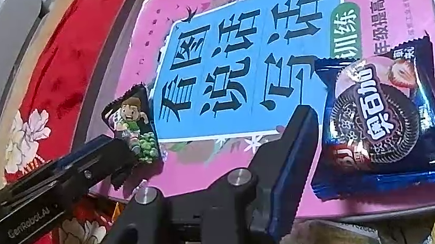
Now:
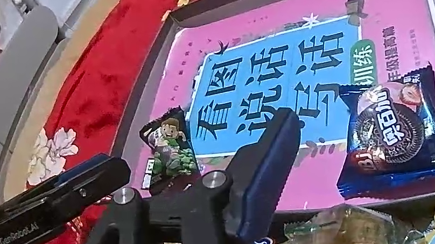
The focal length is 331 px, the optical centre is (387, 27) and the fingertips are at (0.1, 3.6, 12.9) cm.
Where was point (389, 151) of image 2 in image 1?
[374, 148]
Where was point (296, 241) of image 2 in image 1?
out of view
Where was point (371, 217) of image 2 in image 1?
[352, 237]
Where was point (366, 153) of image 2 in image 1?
[346, 148]
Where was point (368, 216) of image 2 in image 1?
[348, 235]
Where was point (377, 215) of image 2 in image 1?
[359, 232]
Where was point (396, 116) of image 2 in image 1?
[384, 102]
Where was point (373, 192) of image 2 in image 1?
[355, 196]
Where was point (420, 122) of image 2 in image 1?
[414, 111]
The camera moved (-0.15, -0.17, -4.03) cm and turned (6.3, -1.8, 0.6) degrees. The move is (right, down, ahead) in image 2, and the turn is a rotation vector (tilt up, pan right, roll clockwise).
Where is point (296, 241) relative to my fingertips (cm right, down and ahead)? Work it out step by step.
Match in image 1: out of view, so can't triangulate
Depth ≈ 13.4 cm
Right of the camera ≈ -4.5 cm
Down from the camera ≈ 10.6 cm
From the fingertips = (right, down, depth) − fingertips = (-4.5, 10.6, 13.4) − (0.1, 3.6, 12.9) = (-4.6, 7.0, 0.5) cm
Between the fingers? no
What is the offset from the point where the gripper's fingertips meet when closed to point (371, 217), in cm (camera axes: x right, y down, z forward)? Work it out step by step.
Match in image 1: (352, 237)
Lens distortion: noticeable, but triangulation still works here
With the camera's turn undone = (352, 237) rotated by (-6.3, 1.8, -0.6) degrees = (363, 292)
Parallax in y = 292 − 217 = 75 px
Pixels from centre = 292 − 27 = 265 px
Depth = (focal length × move down − pixels from centre × move ahead) ÷ parallax = (331 × (-0.17) − 265 × (-4.03)) ÷ 75 = (-56.27 − (-1067.95)) ÷ 75 = 1011.68 ÷ 75 = 13.5 cm
Right of the camera ≈ -0.7 cm
Down from the camera ≈ 8.8 cm
From the fingertips = (right, down, depth) − fingertips = (-0.7, 8.8, 13.5) − (0.1, 3.6, 12.9) = (-0.8, 5.2, 0.6) cm
Between the fingers? no
